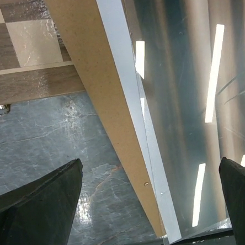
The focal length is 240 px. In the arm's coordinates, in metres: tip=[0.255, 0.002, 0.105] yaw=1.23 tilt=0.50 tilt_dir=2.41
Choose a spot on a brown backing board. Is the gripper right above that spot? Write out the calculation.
Brown backing board: at (98, 94)
Where the gripper would land: (135, 123)
Gap right in the picture ≈ -0.029 m
Gap up in the picture ≈ 0.028 m
Picture right, in the arm's axes = (cos(yaw), sin(yaw)) = (cos(1.23), sin(1.23)) = (0.334, 0.942)
Picture up, in the arm's axes = (-sin(yaw), cos(yaw)) = (-0.942, 0.334)
Move = gap right · picture right + gap up · picture up = -0.029 · (0.334, 0.942) + 0.028 · (-0.942, 0.334) = (-0.036, -0.018) m
Target = tip + move = (0.255, 0.002) + (-0.036, -0.018) = (0.219, -0.016) m
Length of the move = √((-0.036)² + (-0.018)²) = 0.040 m
Lined up (within 0.02 m)? 0.040 ≥ 0.02, so no
